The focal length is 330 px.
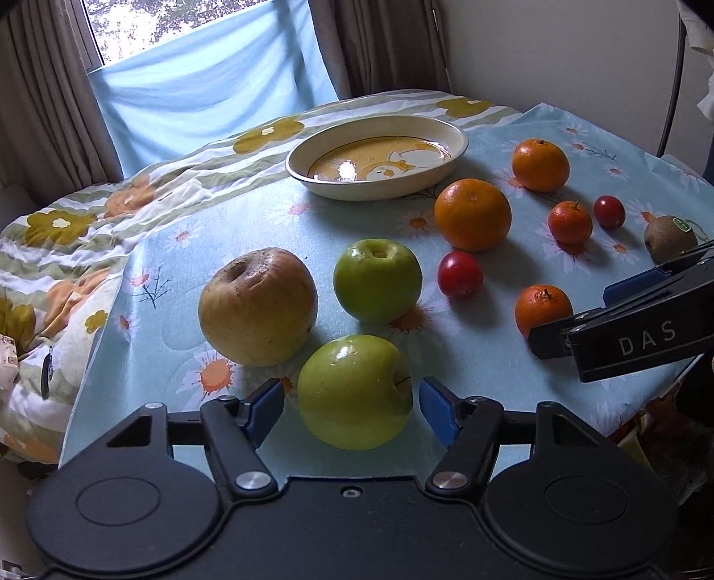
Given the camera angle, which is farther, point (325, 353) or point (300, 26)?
point (300, 26)

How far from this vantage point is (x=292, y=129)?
1.027 m

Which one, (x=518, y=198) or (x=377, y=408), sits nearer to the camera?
(x=377, y=408)

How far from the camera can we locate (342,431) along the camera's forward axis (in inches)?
5.20

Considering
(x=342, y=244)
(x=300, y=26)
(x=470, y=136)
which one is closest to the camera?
(x=342, y=244)

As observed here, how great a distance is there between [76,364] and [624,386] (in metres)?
0.821

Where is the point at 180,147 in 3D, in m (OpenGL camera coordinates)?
(-0.852, 0.812, -1.355)

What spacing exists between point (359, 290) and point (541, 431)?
12.6cm

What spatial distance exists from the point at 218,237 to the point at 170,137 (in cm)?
145.7

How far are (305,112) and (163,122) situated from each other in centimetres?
75.6

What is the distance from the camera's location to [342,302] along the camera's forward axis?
7.62 inches

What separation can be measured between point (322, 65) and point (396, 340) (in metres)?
1.613

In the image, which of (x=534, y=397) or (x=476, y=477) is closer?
(x=476, y=477)

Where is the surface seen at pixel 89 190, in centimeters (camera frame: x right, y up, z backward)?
(-120.7, 54.9, -110.2)

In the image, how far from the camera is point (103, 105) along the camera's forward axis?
103.3 cm

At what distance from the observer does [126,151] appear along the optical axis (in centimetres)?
125.6

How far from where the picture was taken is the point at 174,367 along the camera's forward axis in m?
0.222

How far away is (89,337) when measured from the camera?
53.7cm

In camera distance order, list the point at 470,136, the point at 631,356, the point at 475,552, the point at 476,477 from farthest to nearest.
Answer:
the point at 470,136 → the point at 631,356 → the point at 476,477 → the point at 475,552

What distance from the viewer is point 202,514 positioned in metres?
0.048

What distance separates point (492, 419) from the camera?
0.285 ft

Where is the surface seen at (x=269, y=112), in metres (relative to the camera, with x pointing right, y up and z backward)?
(-0.407, 0.975, -1.397)

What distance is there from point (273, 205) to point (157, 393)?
0.231 m
